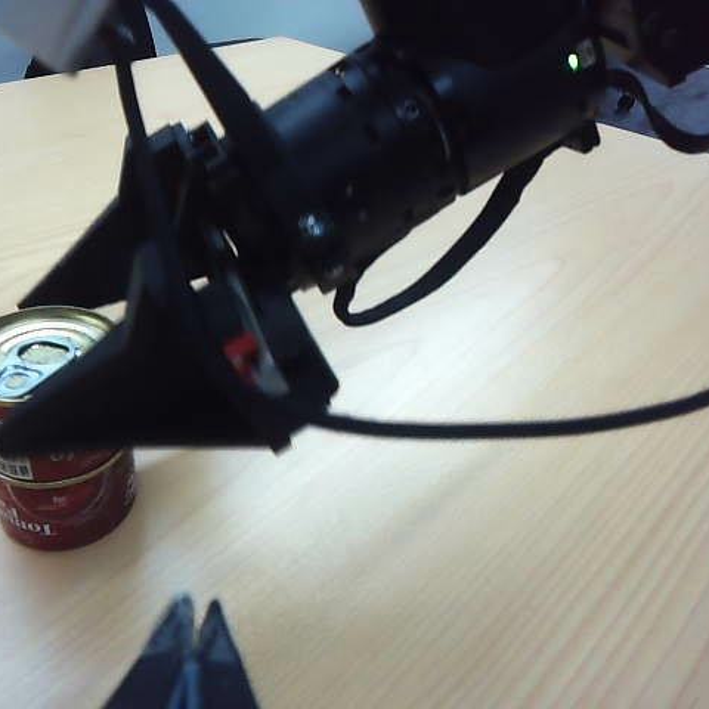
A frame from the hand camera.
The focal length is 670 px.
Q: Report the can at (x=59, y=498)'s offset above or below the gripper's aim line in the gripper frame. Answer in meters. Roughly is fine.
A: down: 0.08m
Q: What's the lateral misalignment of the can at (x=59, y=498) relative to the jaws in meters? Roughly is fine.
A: left: 0.06m
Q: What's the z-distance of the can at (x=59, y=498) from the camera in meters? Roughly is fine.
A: 0.23m
